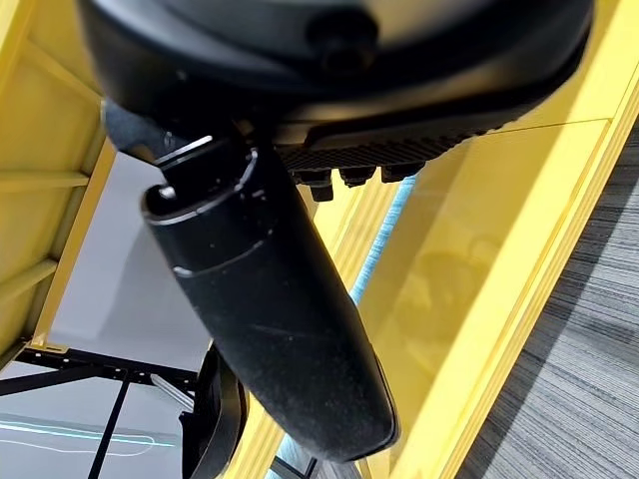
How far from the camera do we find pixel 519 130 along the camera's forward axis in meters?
0.620

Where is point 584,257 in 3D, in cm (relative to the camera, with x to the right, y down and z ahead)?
(56.5, 2.0, 63.2)

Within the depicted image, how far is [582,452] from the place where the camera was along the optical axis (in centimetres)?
52.8

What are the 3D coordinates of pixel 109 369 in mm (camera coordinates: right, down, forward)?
(-548, 317, 782)

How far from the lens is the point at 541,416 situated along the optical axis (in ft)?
1.977

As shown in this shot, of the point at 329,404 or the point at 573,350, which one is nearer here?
the point at 329,404

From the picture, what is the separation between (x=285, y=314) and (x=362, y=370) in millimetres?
27

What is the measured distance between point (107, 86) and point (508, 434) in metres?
0.856

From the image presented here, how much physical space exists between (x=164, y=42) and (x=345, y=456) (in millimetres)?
102

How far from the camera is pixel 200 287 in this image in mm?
63

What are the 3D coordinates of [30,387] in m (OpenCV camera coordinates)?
(-0.602, 0.291, 0.613)

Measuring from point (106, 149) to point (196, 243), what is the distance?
2.623 feet

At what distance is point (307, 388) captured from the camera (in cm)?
7.4

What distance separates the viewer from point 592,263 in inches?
24.20

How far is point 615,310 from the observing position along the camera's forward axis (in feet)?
1.840

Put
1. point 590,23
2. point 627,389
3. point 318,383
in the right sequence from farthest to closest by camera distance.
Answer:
1. point 627,389
2. point 318,383
3. point 590,23

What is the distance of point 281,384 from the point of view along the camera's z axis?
0.073m

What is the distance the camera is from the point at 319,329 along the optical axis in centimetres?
6.9

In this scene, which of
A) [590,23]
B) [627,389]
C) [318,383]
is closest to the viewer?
[590,23]

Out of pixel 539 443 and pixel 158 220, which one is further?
pixel 539 443

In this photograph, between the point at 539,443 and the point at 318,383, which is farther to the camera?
the point at 539,443

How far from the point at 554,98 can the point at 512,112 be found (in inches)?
28.77

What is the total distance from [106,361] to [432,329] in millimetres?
819
